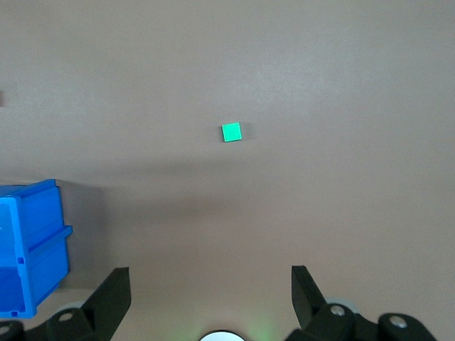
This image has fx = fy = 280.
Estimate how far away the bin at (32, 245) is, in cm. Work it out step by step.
Real size: about 26.2 cm
Edges: (36, 183), (36, 313)
Apparent size = 313 - 183 = 130 px
Distance = focal length * real size / apparent size = 280 * 26.2 / 130 = 56.4 cm
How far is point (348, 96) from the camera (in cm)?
56.3
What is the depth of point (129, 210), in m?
0.643
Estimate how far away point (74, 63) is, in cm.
58.0
